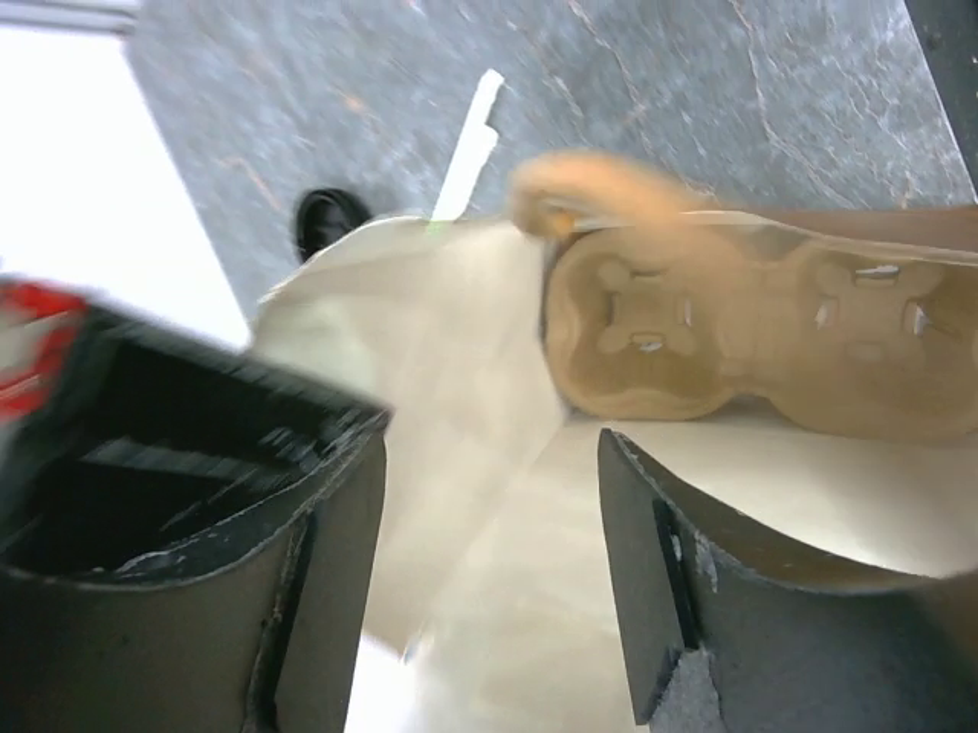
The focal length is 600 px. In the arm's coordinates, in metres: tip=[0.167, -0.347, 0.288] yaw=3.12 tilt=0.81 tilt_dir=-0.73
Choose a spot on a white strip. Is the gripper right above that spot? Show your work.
White strip: at (477, 141)
Where the gripper would land: (791, 260)
Gap right in the picture ~ -0.232 m
Gap up in the picture ~ 0.063 m
Picture right, in the arm's axes = (cos(yaw), sin(yaw)) = (cos(3.12), sin(3.12)) = (-1.000, 0.022)
Picture up, in the arm's axes = (-sin(yaw), cos(yaw)) = (-0.022, -1.000)
Move = gap right * picture right + gap up * picture up = -0.232 * (-1.000, 0.022) + 0.063 * (-0.022, -1.000) = (0.231, -0.068) m
New position = tip + move = (0.167, -0.347) + (0.231, -0.068) = (0.398, -0.415) m
Length of the move = sqrt(0.231**2 + (-0.068)**2) = 0.241 m
Lined up (within 0.02 m)? 0.241 >= 0.02, so no
